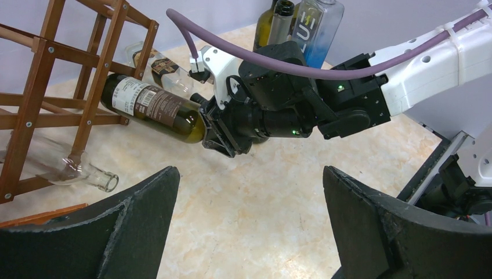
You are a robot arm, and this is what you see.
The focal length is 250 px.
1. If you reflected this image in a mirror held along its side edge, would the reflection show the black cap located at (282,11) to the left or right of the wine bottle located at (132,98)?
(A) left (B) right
A
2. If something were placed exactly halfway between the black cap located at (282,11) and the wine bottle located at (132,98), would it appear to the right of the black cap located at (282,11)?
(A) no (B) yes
A
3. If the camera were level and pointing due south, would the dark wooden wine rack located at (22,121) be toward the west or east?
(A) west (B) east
B
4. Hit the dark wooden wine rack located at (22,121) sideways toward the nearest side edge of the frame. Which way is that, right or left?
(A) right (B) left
B
